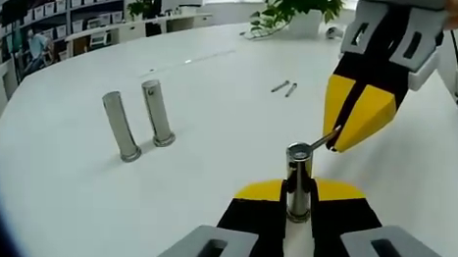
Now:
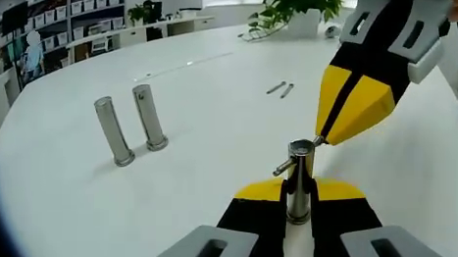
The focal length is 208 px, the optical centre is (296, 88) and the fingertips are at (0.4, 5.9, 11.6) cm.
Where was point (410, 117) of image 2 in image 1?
[407, 119]
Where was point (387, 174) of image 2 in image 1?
[386, 174]
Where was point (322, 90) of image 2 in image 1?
[327, 100]
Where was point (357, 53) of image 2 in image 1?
[359, 63]
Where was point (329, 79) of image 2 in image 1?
[333, 89]
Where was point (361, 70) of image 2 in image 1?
[364, 79]
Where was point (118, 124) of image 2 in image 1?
[126, 119]
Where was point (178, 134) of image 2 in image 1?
[184, 131]
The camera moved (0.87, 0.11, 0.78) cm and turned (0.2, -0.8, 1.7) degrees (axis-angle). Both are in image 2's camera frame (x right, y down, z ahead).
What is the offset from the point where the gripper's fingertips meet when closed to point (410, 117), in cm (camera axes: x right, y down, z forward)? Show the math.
In image 1: (407, 119)
Lens distortion: too large to triangulate
Estimated depth ~ 26.3 cm
Right of the camera ~ 16.3 cm
Down from the camera ~ 4.0 cm
Offset = (right, down, depth) - fingertips = (16.3, 4.0, 26.3) - (0.4, 5.9, 11.6) = (15.9, -1.9, 14.7) cm
Between the fingers? no
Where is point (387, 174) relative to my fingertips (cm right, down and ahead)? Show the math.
In image 1: (386, 174)
Lens distortion: too large to triangulate
Estimated depth ~ 16.4 cm
Right of the camera ~ 8.3 cm
Down from the camera ~ 7.7 cm
Offset = (right, down, depth) - fingertips = (8.3, 7.7, 16.4) - (0.4, 5.9, 11.6) = (7.9, 1.8, 4.8) cm
Between the fingers? no
